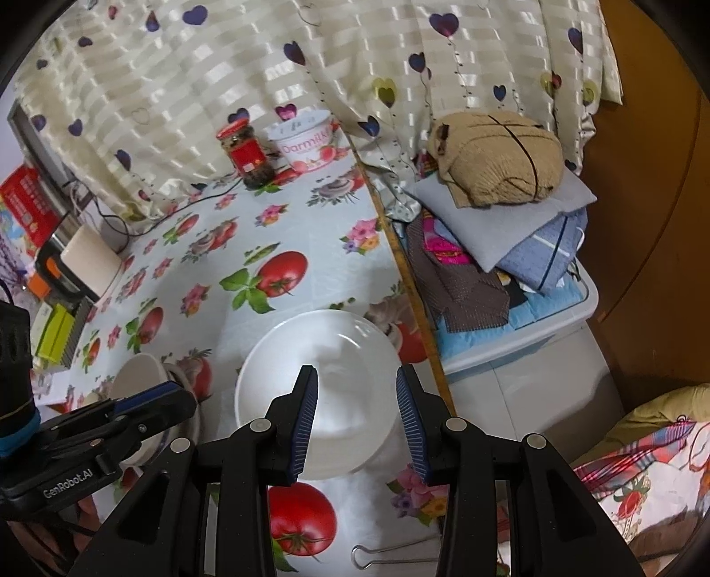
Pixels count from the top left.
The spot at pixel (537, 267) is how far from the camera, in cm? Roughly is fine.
45

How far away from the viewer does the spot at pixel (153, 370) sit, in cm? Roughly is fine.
20

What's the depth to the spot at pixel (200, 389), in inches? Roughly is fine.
10

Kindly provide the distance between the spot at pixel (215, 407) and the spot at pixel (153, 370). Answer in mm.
72

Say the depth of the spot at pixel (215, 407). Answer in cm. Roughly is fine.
23

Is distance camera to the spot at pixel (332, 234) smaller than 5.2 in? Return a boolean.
false

